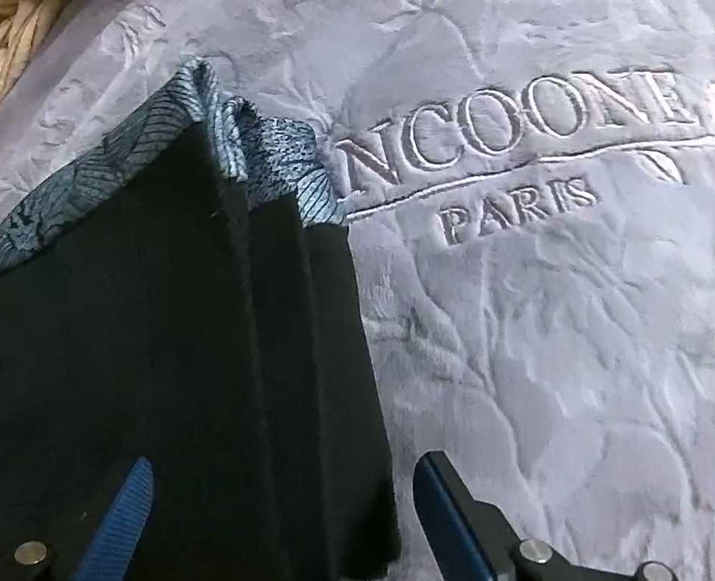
lens-to-surface at (x=129, y=491) distance ... 3.3 in
depth of the surface at (x=58, y=425) ... 6.7 in
the surface at (x=350, y=233) camera distance ... 7.4 in
the surface at (x=526, y=138) camera depth ... 6.6 in
depth at the surface at (x=474, y=253) ... 6.6 in
the surface at (x=277, y=131) depth (from camera) ... 6.9 in
